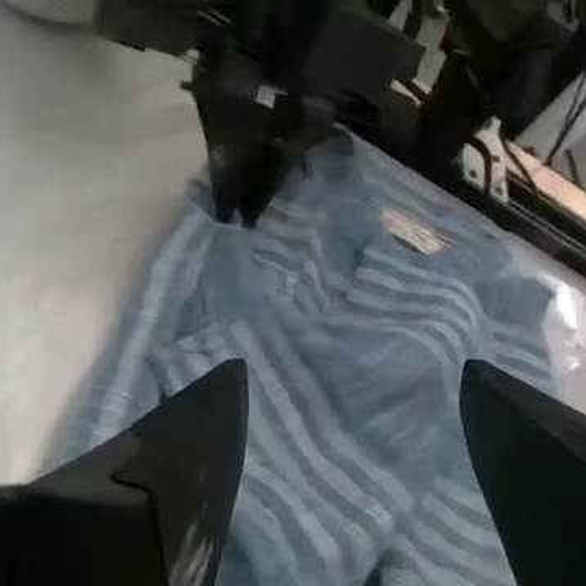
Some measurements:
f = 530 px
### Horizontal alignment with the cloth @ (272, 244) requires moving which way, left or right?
Left.

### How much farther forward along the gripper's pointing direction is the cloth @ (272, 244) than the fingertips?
Approx. 20 cm.

